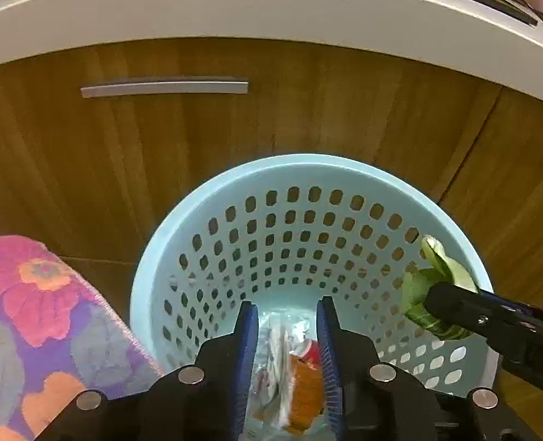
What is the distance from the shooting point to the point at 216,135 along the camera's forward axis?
0.975 ft

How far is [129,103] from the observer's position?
0.866 ft

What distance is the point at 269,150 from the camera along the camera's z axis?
1.022 ft

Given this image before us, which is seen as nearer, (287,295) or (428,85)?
(428,85)

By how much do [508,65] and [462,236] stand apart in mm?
152

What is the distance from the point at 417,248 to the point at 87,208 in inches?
14.82

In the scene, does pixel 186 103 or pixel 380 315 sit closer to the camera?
pixel 186 103

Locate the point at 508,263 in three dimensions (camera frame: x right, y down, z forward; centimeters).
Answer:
(42.1, 7.5, 49.0)

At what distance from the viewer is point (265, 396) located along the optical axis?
1.252 ft

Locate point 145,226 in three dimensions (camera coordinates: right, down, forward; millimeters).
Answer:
(-159, 7, 405)

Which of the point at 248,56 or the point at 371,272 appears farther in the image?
the point at 371,272

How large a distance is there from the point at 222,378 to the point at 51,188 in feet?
1.236

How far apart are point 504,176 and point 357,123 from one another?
0.670 feet

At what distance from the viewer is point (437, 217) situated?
10.46 inches

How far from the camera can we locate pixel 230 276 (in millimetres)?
355

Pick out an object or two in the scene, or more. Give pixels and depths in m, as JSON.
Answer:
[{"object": "light blue perforated trash basket", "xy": [228, 215], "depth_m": 0.293}, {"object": "white countertop", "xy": [233, 1], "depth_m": 0.184}]

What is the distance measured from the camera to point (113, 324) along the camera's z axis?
0.152 metres

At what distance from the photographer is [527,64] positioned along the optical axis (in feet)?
0.641
